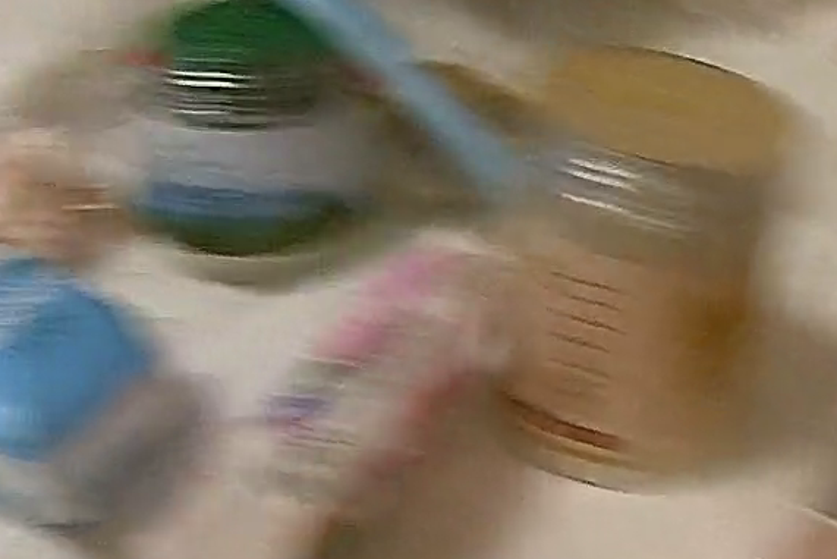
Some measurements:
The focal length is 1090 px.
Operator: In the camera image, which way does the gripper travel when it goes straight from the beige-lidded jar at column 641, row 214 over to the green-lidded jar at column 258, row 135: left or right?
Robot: Left.
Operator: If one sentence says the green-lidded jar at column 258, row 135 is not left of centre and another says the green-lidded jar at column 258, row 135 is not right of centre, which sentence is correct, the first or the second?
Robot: The second.
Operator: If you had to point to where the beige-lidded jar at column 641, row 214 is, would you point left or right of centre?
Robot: Right.
